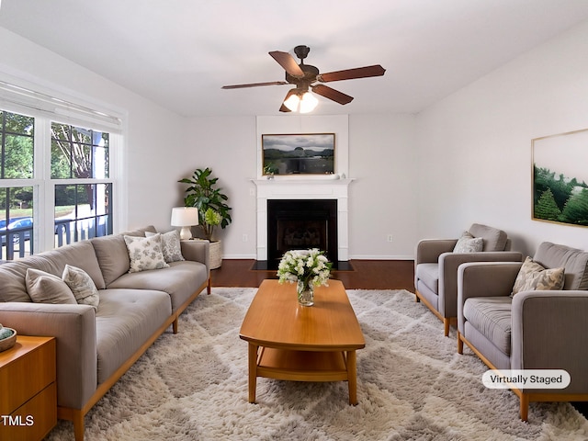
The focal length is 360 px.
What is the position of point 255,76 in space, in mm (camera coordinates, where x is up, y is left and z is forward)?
(1535, 407, 3850)

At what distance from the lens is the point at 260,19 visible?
2523 mm

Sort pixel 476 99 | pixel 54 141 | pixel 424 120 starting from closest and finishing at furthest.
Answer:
pixel 54 141 → pixel 476 99 → pixel 424 120

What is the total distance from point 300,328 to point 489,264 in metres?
1.61

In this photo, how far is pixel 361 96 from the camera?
4.77 m

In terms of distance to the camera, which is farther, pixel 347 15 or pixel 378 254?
pixel 378 254

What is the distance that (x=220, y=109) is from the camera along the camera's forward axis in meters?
5.58

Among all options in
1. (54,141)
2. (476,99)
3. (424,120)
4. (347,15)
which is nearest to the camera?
(347,15)

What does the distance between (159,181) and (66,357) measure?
3.73 m

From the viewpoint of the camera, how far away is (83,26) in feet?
8.53

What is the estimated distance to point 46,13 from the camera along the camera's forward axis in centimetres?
240

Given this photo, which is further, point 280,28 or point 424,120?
point 424,120

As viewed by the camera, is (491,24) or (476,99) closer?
(491,24)

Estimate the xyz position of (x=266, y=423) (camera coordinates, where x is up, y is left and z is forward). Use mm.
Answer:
(-1127, 151, 2006)

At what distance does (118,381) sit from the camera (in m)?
2.44

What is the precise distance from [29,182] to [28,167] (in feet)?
0.41

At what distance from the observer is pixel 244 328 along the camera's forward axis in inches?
90.5

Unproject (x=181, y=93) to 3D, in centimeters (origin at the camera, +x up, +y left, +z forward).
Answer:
(160, 142, 455)

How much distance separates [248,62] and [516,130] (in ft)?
8.63

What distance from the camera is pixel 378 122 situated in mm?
6059

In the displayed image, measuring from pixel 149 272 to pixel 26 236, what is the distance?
105 cm

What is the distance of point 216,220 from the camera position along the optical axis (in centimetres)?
571

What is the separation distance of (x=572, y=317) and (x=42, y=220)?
3947 mm
